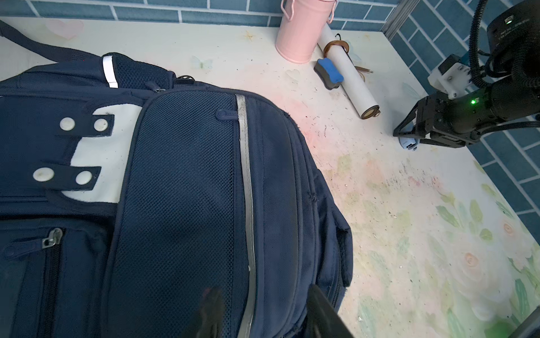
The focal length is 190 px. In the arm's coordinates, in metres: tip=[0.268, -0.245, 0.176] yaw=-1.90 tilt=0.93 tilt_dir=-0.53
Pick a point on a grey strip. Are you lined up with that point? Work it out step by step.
Grey strip: at (247, 181)
Spot straight below the gripper: (238, 287)
Offset right in the picture ≈ 0.003 m
Offset up in the picture ≈ 0.089 m
Picture right, in the arm's axes = (cos(yaw), sin(yaw)) = (cos(-1.90), sin(-1.90)) = (-0.323, -0.946)
Picture up, in the arm's axes = (-sin(yaw), cos(yaw)) = (0.946, -0.323)
Move = offset right × picture right + offset up × picture up = 0.003 × (-0.323, -0.946) + 0.089 × (0.946, -0.323) = (0.083, -0.032) m
Goal = tip + move = (0.268, -0.245) + (0.083, -0.032) = (0.351, -0.277) m
Distance to move = √(0.083² + (-0.032)²) = 0.089 m
Lined up (within 0.02 m)? 0.089 ≥ 0.02, so no
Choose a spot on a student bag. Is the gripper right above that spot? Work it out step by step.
Student bag: at (181, 190)
Spot straight below the gripper: (238, 287)
Offset right in the picture ≈ -0.058 m
Offset up in the picture ≈ 0.078 m
Picture right, in the arm's axes = (cos(yaw), sin(yaw)) = (cos(-1.90), sin(-1.90)) = (-0.323, -0.946)
Picture up, in the arm's axes = (-sin(yaw), cos(yaw)) = (0.946, -0.323)
Move = offset right × picture right + offset up × picture up = -0.058 × (-0.323, -0.946) + 0.078 × (0.946, -0.323) = (0.093, 0.030) m
Goal = tip + move = (0.268, -0.245) + (0.093, 0.030) = (0.361, -0.215) m
Distance to move = √(0.093² + 0.030²) = 0.098 m
Lined up (within 0.02 m)? 0.098 ≥ 0.02, so no
